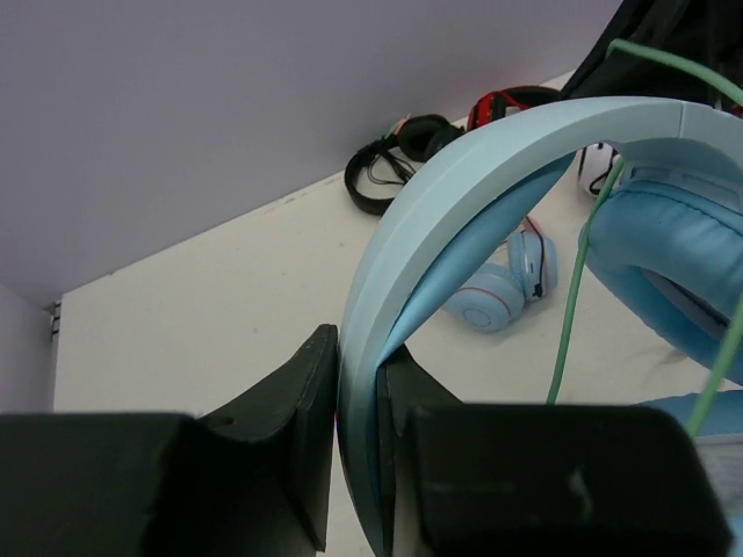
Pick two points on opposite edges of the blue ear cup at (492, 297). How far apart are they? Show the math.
Actual size ≈ 7.9 cm
Endpoints: (466, 324), (515, 276)
Apparent size = √((515 − 466)² + (324 − 276)²) = 69 px
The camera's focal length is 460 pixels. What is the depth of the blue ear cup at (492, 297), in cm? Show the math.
Distance = focal length × actual size ÷ apparent size = 460 × 7.9 ÷ 69 = 52.7 cm
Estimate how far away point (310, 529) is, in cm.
8.2
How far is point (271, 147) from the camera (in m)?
0.704
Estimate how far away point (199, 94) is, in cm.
61.2
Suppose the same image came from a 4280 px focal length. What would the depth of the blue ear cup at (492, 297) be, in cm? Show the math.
Distance = focal length × actual size ÷ apparent size = 4280 × 7.9 ÷ 69 = 490.0 cm
